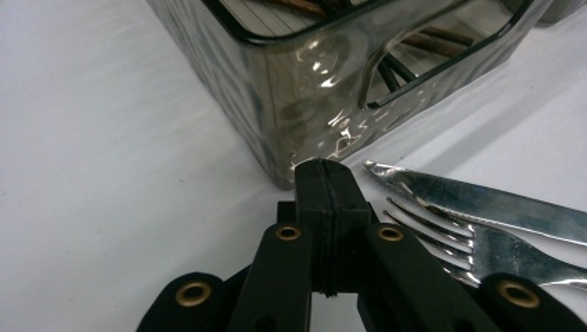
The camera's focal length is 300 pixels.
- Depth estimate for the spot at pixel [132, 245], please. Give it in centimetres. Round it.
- Its depth is about 12 cm.
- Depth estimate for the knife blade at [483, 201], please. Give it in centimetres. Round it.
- Its depth is about 12 cm.
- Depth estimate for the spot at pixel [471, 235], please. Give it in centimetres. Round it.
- Its depth is about 12 cm.
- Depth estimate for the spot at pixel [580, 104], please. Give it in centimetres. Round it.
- Its depth is about 15 cm.
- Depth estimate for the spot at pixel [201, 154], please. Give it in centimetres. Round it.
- Its depth is about 14 cm.
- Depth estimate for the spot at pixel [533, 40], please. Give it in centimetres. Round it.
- Its depth is about 17 cm.
